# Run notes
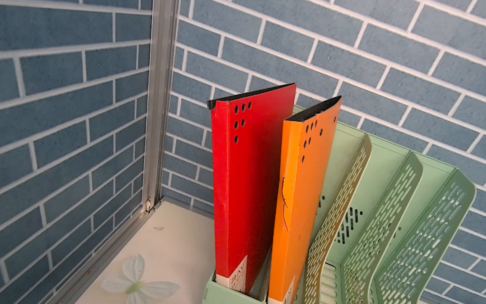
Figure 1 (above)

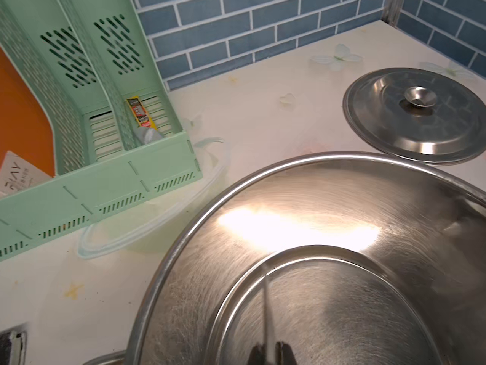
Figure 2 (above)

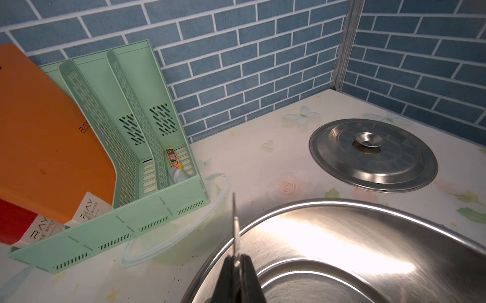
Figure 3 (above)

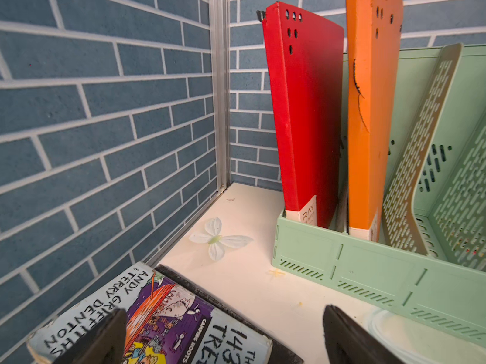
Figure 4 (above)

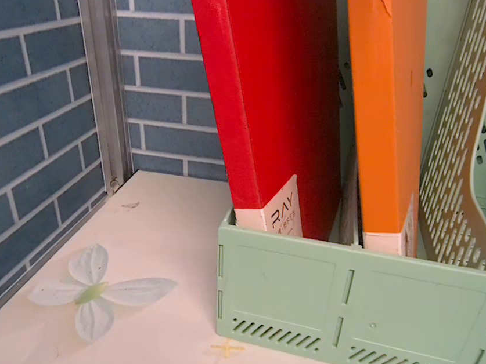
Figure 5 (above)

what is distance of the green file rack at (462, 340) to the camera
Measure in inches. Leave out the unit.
9

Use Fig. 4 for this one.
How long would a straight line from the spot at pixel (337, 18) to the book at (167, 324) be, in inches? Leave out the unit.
20

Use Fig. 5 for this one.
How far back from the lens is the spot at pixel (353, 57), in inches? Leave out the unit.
8

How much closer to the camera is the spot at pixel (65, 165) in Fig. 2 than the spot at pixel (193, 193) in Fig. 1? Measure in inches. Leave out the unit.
10

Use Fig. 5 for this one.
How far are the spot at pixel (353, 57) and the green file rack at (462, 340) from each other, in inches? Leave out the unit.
6

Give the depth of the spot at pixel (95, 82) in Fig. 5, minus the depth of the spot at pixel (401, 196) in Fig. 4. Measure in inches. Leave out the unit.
5

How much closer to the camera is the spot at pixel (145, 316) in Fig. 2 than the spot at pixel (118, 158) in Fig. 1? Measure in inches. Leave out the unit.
14

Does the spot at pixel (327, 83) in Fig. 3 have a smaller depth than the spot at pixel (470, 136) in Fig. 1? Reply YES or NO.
NO.

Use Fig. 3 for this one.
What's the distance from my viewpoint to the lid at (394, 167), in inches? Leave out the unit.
14

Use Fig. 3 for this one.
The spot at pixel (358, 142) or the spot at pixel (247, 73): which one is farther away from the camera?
spot at pixel (247, 73)

